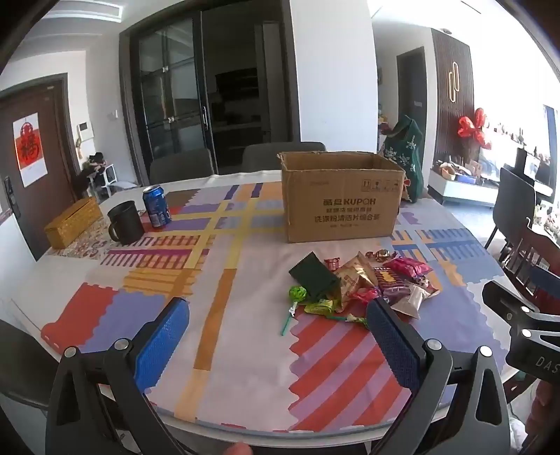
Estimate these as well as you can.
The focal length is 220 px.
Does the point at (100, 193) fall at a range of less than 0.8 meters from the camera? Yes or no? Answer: no
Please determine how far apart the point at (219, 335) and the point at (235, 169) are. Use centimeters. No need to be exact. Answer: roughly 356 centimeters
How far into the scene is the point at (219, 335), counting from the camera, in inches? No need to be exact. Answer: roughly 10 inches
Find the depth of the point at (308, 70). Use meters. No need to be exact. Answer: roughly 1.15 meters
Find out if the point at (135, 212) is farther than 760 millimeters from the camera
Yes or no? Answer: no
